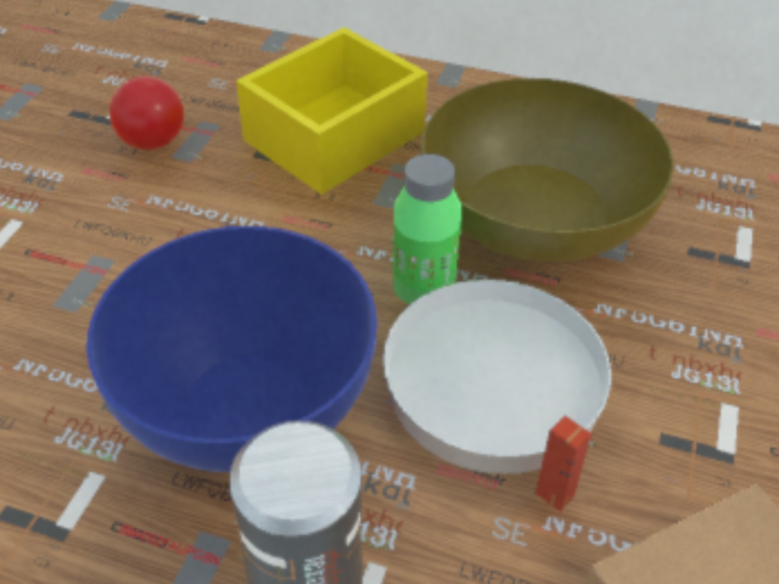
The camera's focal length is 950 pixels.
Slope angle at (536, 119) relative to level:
58°
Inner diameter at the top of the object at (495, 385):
133 mm
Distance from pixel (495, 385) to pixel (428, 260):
88 mm
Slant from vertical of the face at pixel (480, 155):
49°
